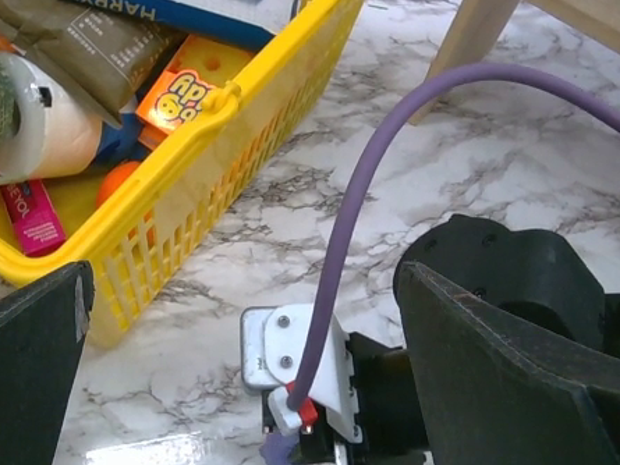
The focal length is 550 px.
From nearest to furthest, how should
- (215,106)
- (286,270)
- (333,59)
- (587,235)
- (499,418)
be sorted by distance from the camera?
(499,418) → (215,106) → (286,270) → (333,59) → (587,235)

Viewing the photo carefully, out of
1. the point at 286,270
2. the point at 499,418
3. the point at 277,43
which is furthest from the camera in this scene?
the point at 286,270

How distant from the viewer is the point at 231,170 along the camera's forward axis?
0.465 metres

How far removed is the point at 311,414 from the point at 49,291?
16.7 centimetres

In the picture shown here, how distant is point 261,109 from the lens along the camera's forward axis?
0.422 meters

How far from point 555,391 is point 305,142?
558 mm

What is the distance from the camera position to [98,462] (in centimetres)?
42.4

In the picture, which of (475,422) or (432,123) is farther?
(432,123)

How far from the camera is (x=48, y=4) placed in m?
0.411

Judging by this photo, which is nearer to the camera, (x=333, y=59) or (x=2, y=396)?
(x=2, y=396)

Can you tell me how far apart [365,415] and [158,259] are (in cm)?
20.2

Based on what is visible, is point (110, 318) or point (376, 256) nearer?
point (110, 318)

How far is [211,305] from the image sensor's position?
0.503 meters

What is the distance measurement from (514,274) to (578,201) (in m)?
0.481

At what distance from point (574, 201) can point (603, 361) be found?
2.006ft

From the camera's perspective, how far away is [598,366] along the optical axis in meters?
0.082

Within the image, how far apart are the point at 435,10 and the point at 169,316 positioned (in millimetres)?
573

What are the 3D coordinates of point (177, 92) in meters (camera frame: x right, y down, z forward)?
(-0.118, -0.124, 0.472)

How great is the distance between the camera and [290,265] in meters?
0.538

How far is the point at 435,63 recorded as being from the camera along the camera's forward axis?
0.575 meters

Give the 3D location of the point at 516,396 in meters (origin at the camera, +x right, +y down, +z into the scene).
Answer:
(0.030, 0.024, 0.084)

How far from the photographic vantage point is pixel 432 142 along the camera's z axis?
64.8cm

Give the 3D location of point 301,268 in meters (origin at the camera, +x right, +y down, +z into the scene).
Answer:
(-0.009, 0.034, 0.538)
